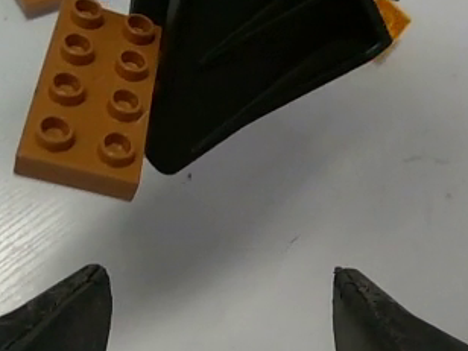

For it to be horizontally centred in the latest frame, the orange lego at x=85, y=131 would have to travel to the right.
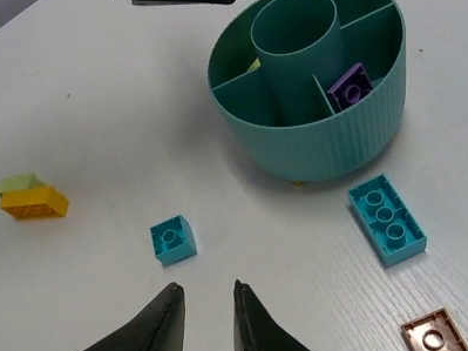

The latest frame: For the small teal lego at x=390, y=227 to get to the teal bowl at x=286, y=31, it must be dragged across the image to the left.
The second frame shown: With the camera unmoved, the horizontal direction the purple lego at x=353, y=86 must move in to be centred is left.
